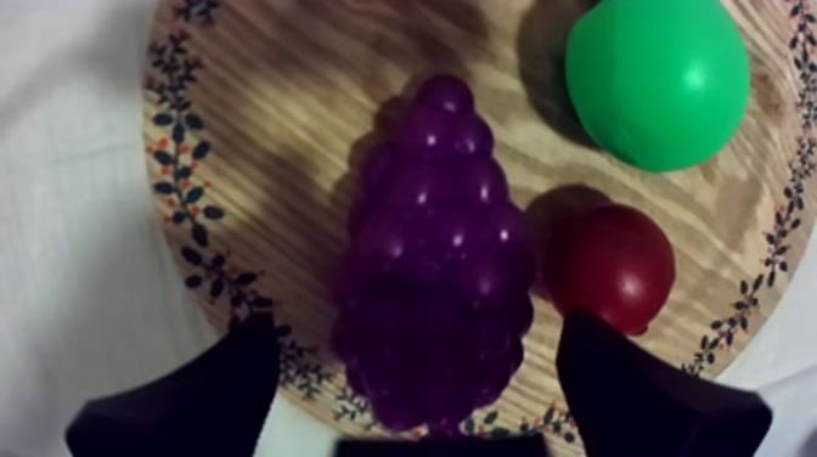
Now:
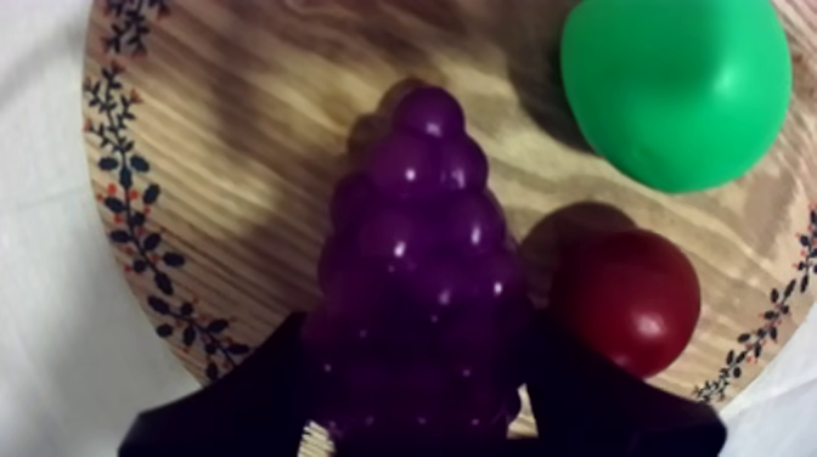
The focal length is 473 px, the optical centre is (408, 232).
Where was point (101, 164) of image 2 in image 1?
[156, 119]
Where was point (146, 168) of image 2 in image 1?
[199, 126]
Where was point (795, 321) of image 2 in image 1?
[764, 314]
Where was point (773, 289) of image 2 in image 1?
[743, 282]
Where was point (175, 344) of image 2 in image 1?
[202, 296]
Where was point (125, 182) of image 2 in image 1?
[177, 138]
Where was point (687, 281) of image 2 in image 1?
[664, 249]
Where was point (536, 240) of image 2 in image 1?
[533, 214]
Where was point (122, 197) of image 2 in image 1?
[172, 151]
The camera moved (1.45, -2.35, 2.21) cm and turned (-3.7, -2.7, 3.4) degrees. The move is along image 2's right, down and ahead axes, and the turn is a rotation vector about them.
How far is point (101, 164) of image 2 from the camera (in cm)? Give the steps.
Match in image 1: (156, 119)
Lens distortion: too large to triangulate
Estimated depth ≈ 13.4 cm
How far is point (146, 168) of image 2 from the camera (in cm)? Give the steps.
Match in image 1: (199, 126)
Lens distortion: too large to triangulate
Estimated depth ≈ 13.7 cm
